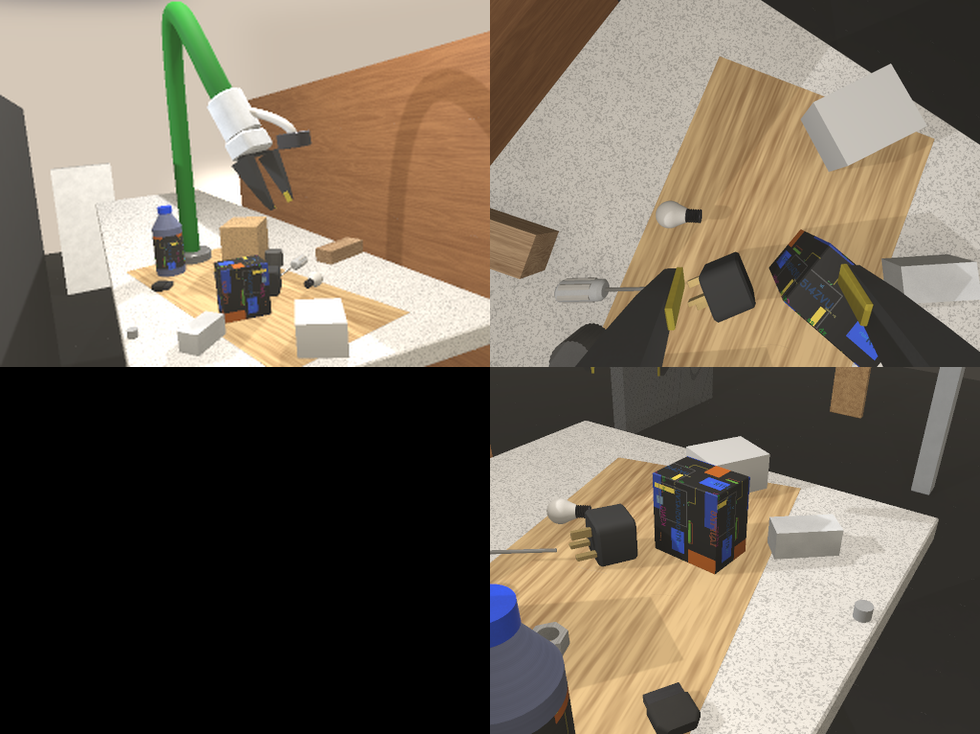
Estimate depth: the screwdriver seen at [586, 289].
about 22.0 cm
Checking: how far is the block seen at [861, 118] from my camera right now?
about 20.3 cm
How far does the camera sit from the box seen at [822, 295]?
about 15.7 cm
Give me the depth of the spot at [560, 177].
about 24.9 cm
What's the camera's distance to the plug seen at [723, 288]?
about 19.5 cm
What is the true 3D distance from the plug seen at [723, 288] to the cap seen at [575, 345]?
about 14.1 cm
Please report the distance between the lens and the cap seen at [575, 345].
about 20.7 cm
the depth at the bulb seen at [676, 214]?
about 22.0 cm
